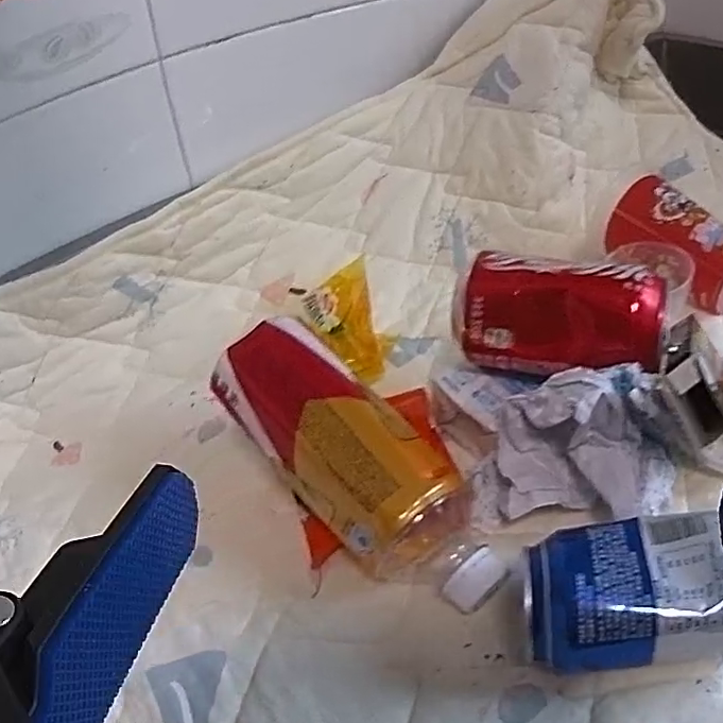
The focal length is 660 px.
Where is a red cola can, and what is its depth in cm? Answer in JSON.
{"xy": [555, 311], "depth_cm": 33.2}
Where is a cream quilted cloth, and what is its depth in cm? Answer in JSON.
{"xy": [348, 718], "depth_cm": 24.3}
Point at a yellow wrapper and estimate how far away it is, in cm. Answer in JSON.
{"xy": [343, 309], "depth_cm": 44.7}
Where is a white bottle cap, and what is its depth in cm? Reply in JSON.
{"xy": [472, 571], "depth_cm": 28.1}
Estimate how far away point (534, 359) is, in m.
0.343
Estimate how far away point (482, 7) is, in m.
0.590
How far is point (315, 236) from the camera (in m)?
0.520
